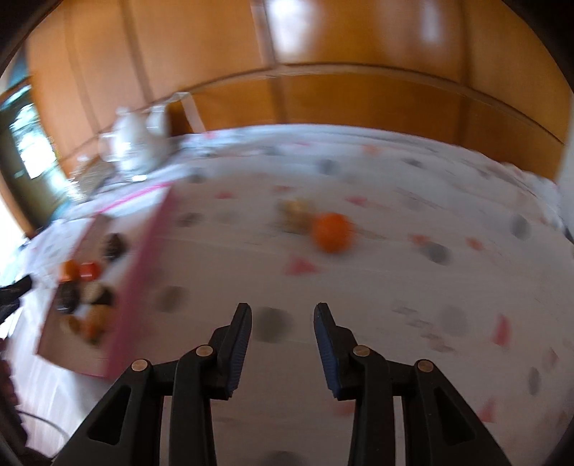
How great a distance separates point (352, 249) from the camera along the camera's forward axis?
0.210 metres

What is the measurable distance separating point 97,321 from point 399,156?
0.436 m

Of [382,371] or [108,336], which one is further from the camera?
[108,336]

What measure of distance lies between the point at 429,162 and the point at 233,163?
0.313 m

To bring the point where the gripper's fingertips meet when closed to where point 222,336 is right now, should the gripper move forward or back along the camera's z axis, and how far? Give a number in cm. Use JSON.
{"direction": "back", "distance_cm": 4.2}

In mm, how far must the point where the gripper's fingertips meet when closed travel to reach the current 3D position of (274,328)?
44

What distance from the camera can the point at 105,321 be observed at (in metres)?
0.160

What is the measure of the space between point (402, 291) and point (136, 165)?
55.0 cm

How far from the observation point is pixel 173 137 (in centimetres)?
49.5

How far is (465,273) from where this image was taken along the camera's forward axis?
0.546ft

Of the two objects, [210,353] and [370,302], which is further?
[370,302]

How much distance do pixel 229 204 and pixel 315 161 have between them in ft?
0.473

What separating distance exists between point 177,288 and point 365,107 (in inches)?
16.93

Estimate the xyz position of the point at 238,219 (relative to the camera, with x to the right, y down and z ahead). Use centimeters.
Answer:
(-5.2, -3.6, 26.1)

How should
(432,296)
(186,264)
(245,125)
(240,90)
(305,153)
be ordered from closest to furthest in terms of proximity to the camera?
(432,296)
(186,264)
(305,153)
(240,90)
(245,125)

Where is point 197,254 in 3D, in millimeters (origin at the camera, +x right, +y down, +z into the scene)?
(-91, 5, 229)

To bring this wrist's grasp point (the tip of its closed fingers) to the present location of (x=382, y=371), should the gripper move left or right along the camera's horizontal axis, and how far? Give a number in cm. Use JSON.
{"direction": "right", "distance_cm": 3.4}

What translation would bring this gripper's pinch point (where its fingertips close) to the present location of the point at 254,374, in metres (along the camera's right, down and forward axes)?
(-0.020, 0.053, 0.011)

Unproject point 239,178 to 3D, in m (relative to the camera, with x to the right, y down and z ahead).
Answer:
(-0.066, -0.110, 0.328)

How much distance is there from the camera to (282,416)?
11.7 centimetres

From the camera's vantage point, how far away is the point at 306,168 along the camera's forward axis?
0.317 m

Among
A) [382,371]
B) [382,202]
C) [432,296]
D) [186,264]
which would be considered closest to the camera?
[382,371]

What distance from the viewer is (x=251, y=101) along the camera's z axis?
395mm

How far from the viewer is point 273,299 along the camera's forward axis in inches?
7.21

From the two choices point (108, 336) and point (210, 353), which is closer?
point (210, 353)

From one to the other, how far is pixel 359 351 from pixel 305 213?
16.7 centimetres

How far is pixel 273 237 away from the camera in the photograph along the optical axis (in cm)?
23.4
